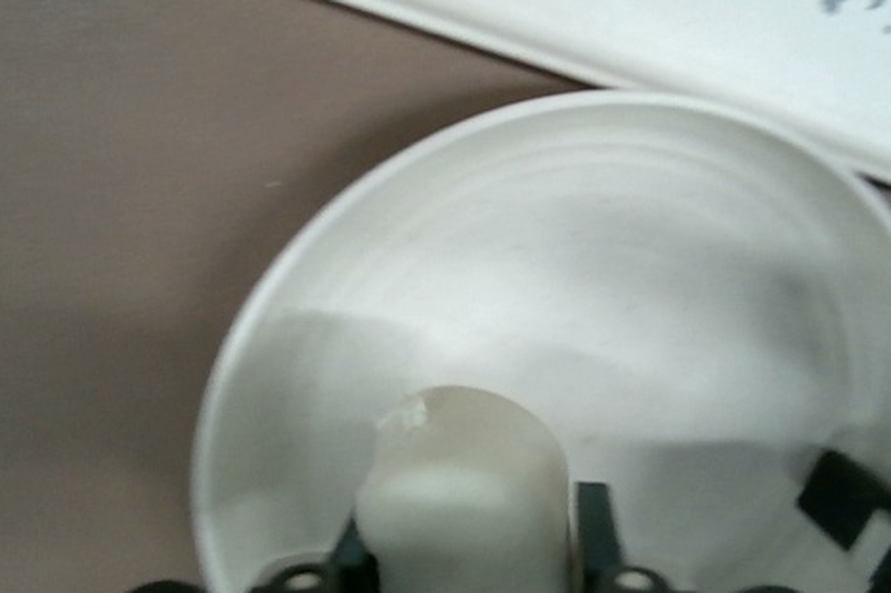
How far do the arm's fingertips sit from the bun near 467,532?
Approximately 4.4 centimetres.

